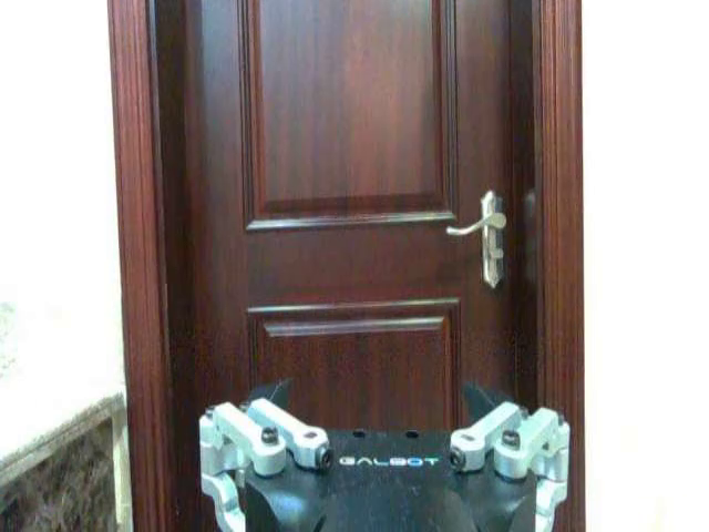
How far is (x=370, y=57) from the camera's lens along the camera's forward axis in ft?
2.404

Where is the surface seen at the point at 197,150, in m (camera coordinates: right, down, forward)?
(-0.327, -0.187, 0.734)

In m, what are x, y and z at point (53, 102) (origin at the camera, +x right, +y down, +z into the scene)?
(-0.556, -0.233, 0.658)

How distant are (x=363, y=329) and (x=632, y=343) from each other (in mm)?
487

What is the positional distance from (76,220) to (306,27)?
0.513 metres

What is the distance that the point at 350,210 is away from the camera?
74.3cm

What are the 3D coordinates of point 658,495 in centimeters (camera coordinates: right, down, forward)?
(53.5, 29.8, 64.1)

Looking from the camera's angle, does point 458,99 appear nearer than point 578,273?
No

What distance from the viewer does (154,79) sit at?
0.641 meters

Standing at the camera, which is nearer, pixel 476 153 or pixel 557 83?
pixel 557 83

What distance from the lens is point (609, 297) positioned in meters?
0.637

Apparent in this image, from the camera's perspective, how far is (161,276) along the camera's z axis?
0.652 metres

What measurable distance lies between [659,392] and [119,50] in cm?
105.6

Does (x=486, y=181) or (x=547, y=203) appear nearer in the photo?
(x=547, y=203)

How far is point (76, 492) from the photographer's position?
54.2 cm

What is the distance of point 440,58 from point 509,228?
0.294m

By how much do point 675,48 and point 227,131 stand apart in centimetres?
82.7

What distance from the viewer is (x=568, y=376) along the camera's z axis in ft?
2.054

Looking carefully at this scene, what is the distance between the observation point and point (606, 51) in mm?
629

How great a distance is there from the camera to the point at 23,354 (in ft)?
2.164

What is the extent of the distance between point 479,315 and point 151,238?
0.634 m
